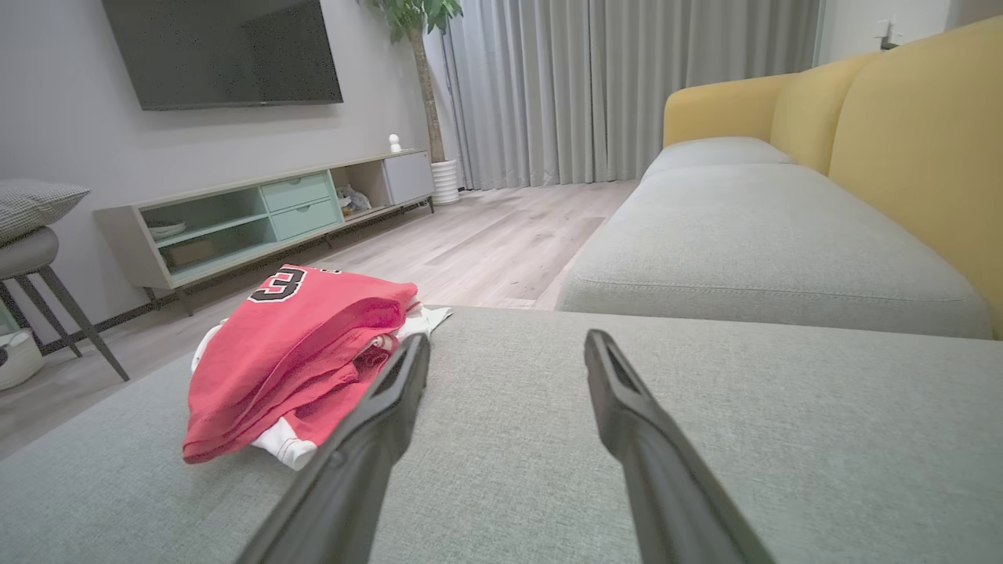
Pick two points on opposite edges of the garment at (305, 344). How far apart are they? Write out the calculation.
True size ≈ 23.5 cm
Opposite edges: (202, 461), (366, 276)
Size in the image = sqrt((366 - 202)^2 + (461 - 276)^2) = 247 px
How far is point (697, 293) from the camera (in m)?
0.551
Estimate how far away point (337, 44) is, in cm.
258.4
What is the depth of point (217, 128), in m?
1.998
